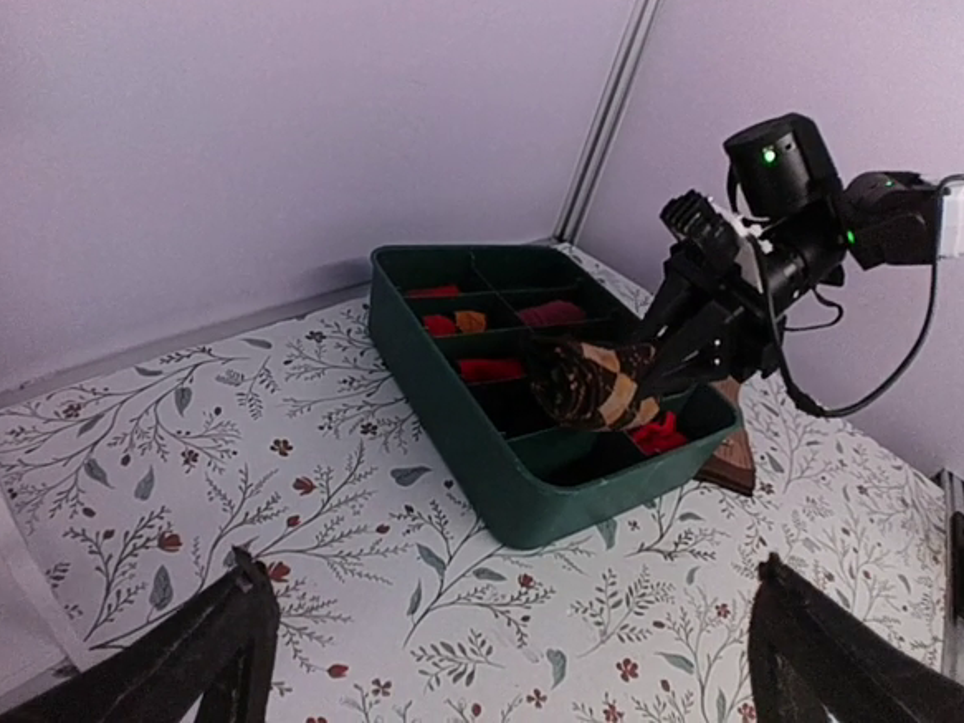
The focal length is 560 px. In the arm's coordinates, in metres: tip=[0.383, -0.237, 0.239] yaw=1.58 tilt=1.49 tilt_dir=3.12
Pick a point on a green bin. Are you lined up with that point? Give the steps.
Green bin: at (520, 474)
Spot straight below the gripper: below the picture
Gap right in the picture ≈ 0.053 m
Gap up in the picture ≈ 0.193 m
Picture right, in the arm's axes = (cos(yaw), sin(yaw)) = (cos(1.58), sin(1.58)) = (-0.009, 1.000)
Picture up, in the arm's axes = (-sin(yaw), cos(yaw)) = (-1.000, -0.009)
Move = gap right × picture right + gap up × picture up = 0.053 × (-0.009, 1.000) + 0.193 × (-1.000, -0.009) = (-0.193, 0.051) m
Goal = tip + move = (0.383, -0.237) + (-0.193, 0.051) = (0.190, -0.186) m
Length of the move = √((-0.193)² + 0.051²) = 0.200 m
Lined up (within 0.02 m)? 0.200 ≥ 0.02, so no
